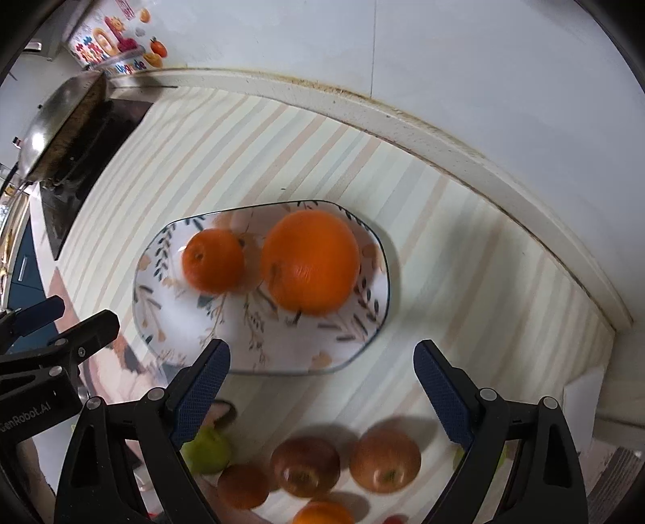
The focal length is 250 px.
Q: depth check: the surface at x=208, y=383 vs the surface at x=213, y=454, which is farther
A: The surface at x=213, y=454.
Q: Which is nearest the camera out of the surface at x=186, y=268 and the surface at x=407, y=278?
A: The surface at x=186, y=268.
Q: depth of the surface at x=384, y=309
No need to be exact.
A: 20cm.
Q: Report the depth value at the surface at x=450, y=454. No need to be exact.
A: 19cm.
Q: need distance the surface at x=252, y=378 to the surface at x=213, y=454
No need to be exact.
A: 9cm.
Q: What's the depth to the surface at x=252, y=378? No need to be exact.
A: 23cm.
